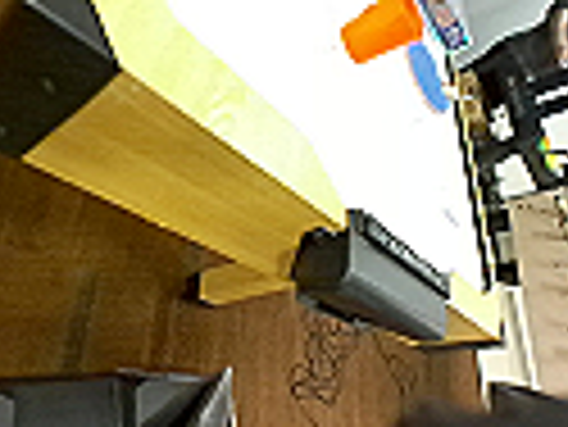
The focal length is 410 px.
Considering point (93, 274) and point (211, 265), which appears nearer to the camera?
point (93, 274)

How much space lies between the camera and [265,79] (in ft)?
1.178

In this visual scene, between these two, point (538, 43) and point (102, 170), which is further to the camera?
point (538, 43)

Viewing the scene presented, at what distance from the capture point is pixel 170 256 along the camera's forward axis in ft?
3.874

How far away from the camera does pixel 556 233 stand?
6.633ft

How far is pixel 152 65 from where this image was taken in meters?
0.251

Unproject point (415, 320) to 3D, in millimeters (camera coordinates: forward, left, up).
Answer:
(430, -138, -112)

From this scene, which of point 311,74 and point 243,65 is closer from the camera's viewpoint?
point 243,65

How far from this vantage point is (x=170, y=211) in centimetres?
36.2

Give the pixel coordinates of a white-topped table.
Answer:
(284, 102)

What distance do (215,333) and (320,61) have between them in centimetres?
97.7

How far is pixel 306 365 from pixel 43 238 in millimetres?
1010

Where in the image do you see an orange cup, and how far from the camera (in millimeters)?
[379, 24], 485 millimeters

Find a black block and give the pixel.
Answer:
(24, 74)

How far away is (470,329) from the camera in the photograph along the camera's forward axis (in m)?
0.651

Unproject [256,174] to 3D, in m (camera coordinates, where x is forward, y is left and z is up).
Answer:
(0.315, 0.021, 0.029)

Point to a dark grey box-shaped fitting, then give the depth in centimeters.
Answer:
(370,274), 37.8 centimeters

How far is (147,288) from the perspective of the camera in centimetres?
109.8

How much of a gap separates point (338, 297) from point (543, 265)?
2.014m

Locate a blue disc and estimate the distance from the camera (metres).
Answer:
(424, 79), 0.754 metres

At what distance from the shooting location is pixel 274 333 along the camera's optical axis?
144.6 centimetres

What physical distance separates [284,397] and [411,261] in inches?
44.91

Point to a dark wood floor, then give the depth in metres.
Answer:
(47, 306), 0.902 metres
